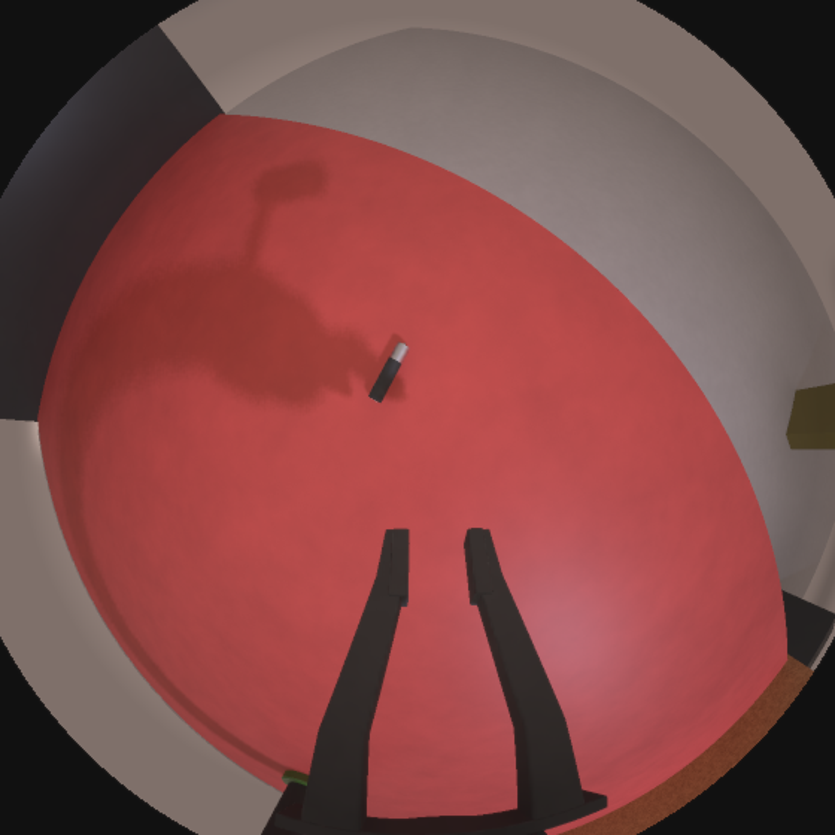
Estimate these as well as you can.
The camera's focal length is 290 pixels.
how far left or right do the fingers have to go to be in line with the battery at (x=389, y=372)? 2.8 cm left
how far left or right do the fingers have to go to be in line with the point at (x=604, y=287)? 14.8 cm right
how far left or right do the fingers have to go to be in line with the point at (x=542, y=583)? 8.7 cm right
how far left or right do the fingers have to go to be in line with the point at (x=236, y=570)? 17.9 cm left
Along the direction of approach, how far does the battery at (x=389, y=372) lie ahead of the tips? 11.0 cm
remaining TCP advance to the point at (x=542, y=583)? 1.3 cm
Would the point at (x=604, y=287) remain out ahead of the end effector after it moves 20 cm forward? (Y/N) N
